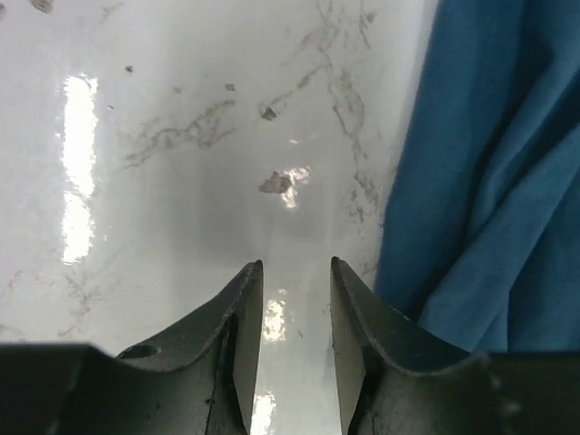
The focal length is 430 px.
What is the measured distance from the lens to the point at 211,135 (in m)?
0.140

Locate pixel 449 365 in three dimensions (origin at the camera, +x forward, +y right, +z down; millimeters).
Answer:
(66, 25, 23)

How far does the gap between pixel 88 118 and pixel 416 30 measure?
0.113 m

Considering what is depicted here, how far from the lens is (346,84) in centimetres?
14.7

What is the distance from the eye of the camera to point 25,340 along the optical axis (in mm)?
142

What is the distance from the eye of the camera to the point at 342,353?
0.382 ft

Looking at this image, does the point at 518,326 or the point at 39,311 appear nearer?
the point at 39,311

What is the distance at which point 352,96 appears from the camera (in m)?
0.149

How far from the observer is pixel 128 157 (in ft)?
0.445

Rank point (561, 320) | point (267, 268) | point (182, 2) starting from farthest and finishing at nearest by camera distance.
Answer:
point (561, 320), point (267, 268), point (182, 2)

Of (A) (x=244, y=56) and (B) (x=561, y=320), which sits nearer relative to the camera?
(A) (x=244, y=56)

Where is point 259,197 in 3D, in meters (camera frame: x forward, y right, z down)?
(0.150, -0.011, -0.007)

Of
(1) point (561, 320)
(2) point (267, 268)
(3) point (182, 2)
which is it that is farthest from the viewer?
(1) point (561, 320)

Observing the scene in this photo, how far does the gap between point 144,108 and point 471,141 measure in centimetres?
11.6

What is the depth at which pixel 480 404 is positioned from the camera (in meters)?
0.036

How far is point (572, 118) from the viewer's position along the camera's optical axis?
154 mm

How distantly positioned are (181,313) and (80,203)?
5.1 centimetres

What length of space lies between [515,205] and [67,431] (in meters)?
0.162

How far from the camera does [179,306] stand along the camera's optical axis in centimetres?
15.3

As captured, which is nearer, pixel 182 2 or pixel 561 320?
pixel 182 2

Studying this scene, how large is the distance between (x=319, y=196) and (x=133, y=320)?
3.13 inches

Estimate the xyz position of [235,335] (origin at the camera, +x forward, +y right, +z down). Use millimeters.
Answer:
(92, -12, 26)

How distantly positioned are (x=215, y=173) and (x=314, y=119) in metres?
0.039
